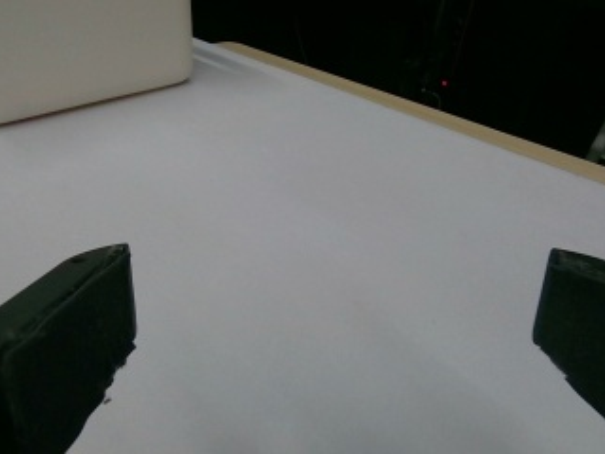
- Tell me how far into the scene the bin at 53,52 sits, measured from the camera.
Options: 356 mm | 122 mm | 208 mm | 71 mm
- 356 mm
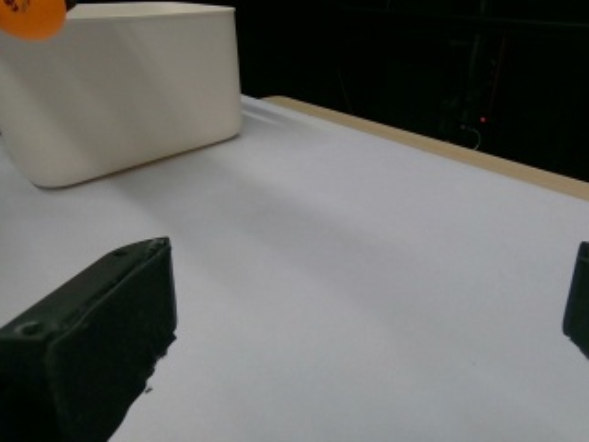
- Tell me how far into the scene the bin wall at 126,83 sits, measured from the camera.
Options: 270 mm | 400 mm
- 400 mm
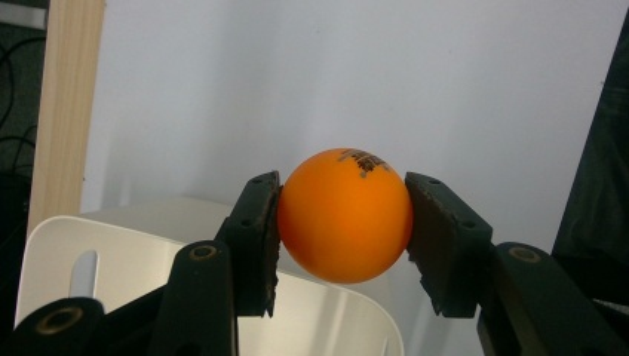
- Tell me how far into the scene the bin at 112,245 sits, measured from the camera.
Options: 560 mm | 291 mm
- 291 mm
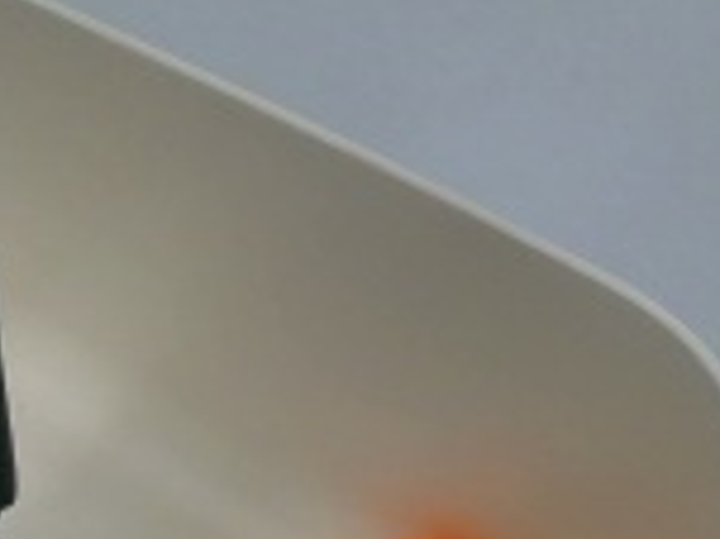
- Tell me how far into the scene the point at 345,331 sits, measured from the camera.
Options: 204 mm | 88 mm | 134 mm | 58 mm
- 204 mm
